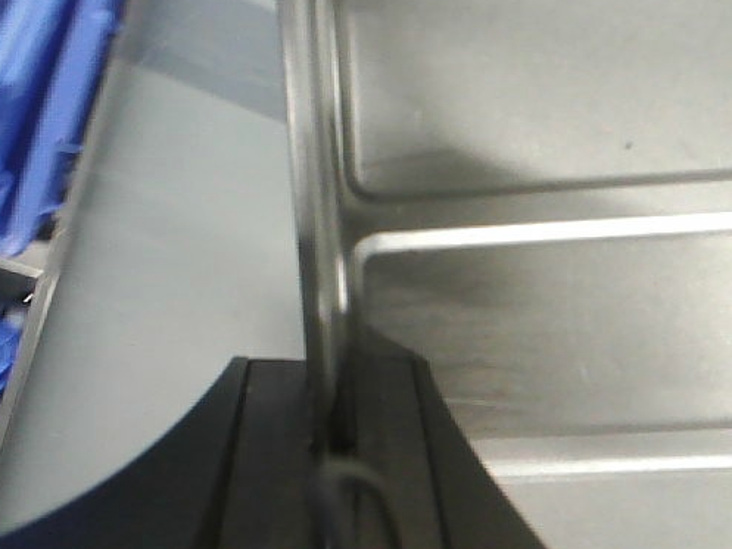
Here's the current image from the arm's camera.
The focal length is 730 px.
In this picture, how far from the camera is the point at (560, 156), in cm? 12.2 cm
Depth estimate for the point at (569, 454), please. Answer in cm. 13.6 cm
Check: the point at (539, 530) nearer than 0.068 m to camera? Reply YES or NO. NO
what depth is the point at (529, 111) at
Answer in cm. 12.1 cm
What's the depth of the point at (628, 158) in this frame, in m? 0.123 m
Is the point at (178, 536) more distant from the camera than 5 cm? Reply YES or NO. YES
